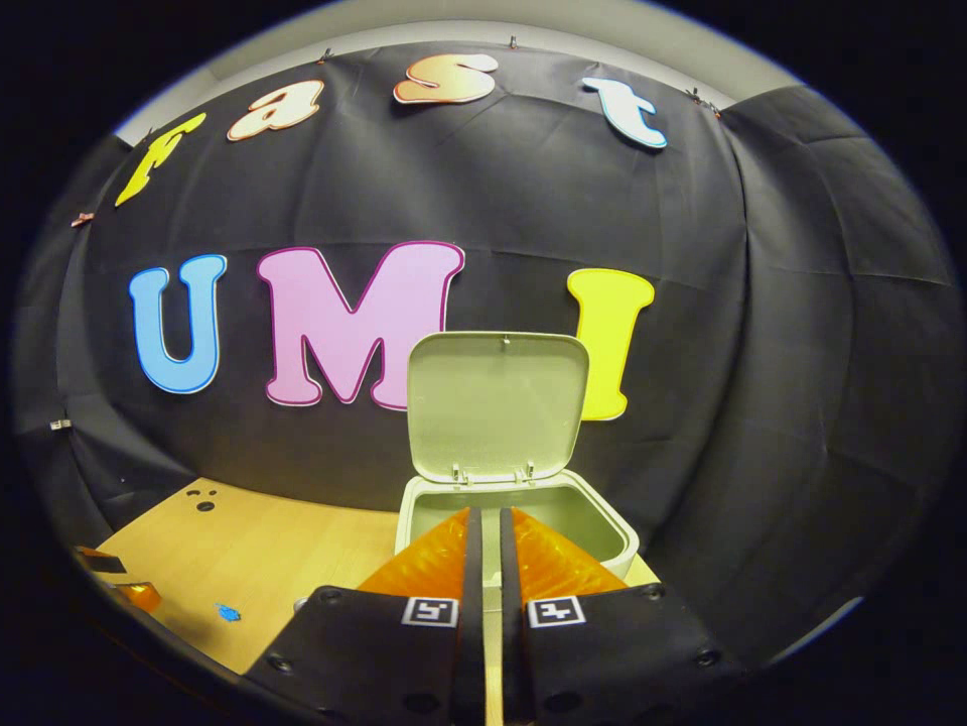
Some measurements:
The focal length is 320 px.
**Question:** Check whether the width of the lid at 494,381 is under 0.34 metres.
[1] Yes
[2] No
**Answer:** 1

